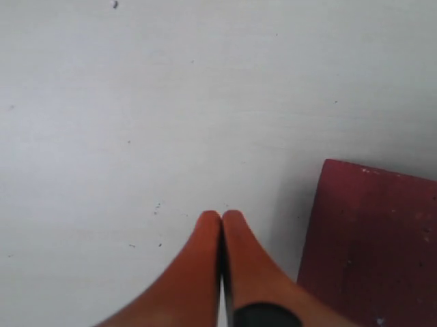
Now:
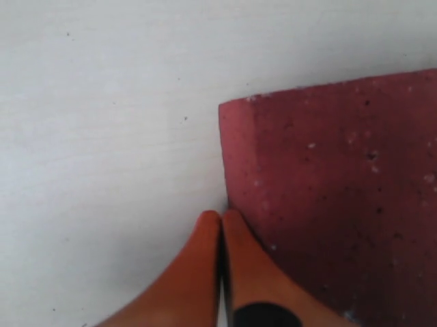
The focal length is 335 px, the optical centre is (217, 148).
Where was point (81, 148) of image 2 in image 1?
[269, 113]
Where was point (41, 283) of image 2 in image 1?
[226, 192]
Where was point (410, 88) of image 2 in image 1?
out of view
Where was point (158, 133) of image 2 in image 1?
[318, 114]
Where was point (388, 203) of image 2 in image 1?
out of view
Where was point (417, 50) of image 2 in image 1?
out of view
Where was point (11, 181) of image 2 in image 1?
[225, 124]
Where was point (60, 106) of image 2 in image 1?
[264, 84]
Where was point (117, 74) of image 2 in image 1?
[302, 71]
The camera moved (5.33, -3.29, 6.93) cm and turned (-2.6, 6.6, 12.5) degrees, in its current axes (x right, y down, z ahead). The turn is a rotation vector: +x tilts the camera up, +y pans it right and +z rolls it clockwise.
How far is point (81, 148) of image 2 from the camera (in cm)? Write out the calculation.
Match in image 1: (269, 113)
Lens distortion: small
With the camera's turn undone = (269, 113) rotated by (2.6, -6.6, -12.5) degrees = (220, 92)
Parallax in x = 220 - 81 = 139 px
Pixels from centre = 220 - 217 = 3 px
Depth = (focal length * move right - pixels from centre * move ahead) / parallax = (335 * 5.33 - 3 * 6.93) / 139 = (1785.55 - 20.79) / 139 = 1764.76 / 139 = 12.7 cm
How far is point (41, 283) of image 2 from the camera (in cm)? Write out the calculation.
Match in image 1: (226, 192)
Lens distortion: small
With the camera's turn undone = (226, 192) rotated by (2.6, -6.6, -12.5) degrees = (195, 178)
Parallax in x = 195 - 41 = 154 px
Pixels from centre = 195 - 217 = -22 px
Depth = (focal length * move right - pixels from centre * move ahead) / parallax = (335 * 5.33 - (-22) * 6.93) / 154 = (1785.55 - (-152.46)) / 154 = 1938.01 / 154 = 12.6 cm
